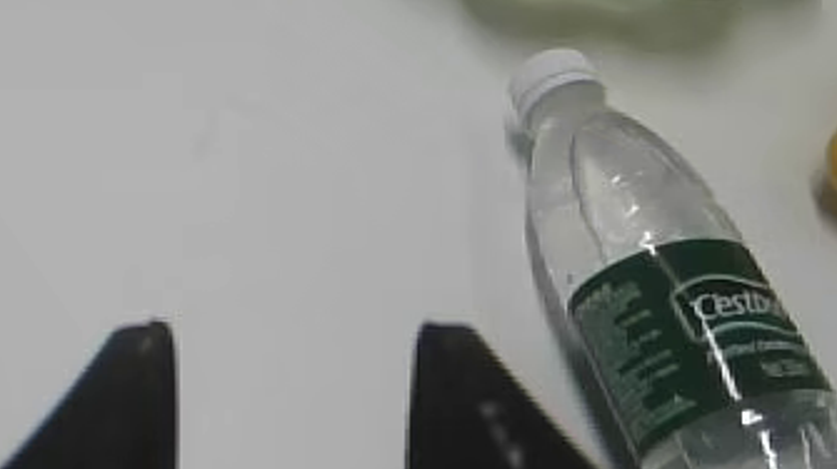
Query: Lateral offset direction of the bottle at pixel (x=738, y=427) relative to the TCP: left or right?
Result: Right, judging by the image.
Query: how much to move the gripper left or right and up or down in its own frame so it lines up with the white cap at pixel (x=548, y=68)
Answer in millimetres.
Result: The gripper should go 99 millimetres to the right and 82 millimetres down.
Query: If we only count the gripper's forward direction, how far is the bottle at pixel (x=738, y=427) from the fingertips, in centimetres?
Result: 18.5 centimetres from the fingertips.
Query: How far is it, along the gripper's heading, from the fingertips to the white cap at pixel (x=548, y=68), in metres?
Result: 0.319 metres or so.
